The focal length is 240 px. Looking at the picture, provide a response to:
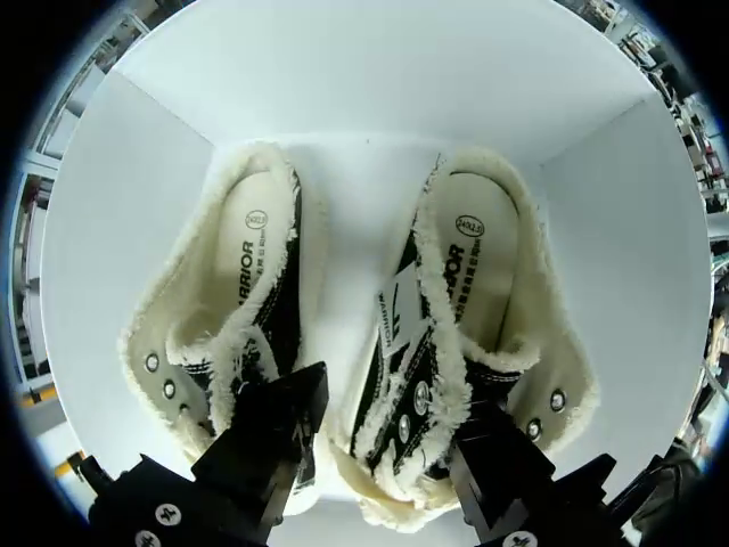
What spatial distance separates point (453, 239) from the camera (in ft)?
0.420

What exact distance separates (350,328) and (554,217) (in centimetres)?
18.0

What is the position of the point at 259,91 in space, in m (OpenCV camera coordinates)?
(-0.068, -0.115, 0.100)

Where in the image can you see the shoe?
(478, 298)

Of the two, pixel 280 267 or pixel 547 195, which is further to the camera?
pixel 547 195

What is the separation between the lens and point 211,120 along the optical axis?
11.8 cm

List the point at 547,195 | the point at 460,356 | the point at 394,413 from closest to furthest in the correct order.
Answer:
the point at 460,356
the point at 394,413
the point at 547,195

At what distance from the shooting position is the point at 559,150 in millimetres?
123

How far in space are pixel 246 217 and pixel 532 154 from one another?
21.3cm

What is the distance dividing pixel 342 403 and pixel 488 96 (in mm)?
219

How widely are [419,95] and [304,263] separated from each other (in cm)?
12.9

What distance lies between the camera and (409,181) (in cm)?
15.4

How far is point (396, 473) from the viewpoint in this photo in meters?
0.073

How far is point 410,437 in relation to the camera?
2.75 inches

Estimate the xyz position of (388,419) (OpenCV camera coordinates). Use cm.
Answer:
(0.7, 6.1, 9.3)

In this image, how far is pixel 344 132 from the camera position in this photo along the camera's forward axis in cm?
15.4

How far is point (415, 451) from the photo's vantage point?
63mm

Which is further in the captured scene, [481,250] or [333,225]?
[333,225]
